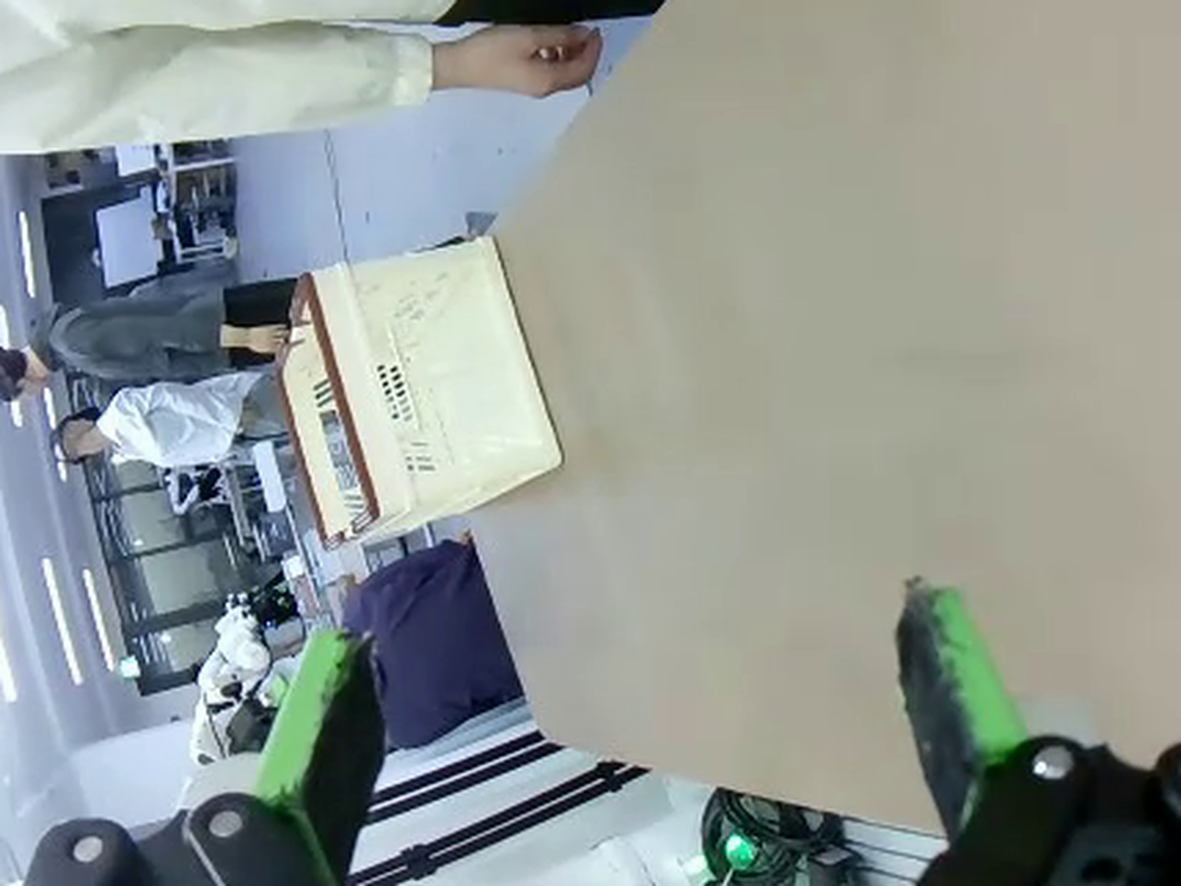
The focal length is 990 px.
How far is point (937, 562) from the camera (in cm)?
56.0
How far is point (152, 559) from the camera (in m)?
6.322
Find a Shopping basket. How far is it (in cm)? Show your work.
Location: (419, 389)
Edge pixels: (371, 263), (449, 512)
Apparent size = sqrt((449 - 371)**2 + (512 - 263)**2) = 261 px
Real size ~ 26.2 cm
Distance = focal length * real size / apparent size = 990 * 26.2 / 261 = 99.4 cm
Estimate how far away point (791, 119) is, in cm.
58.9
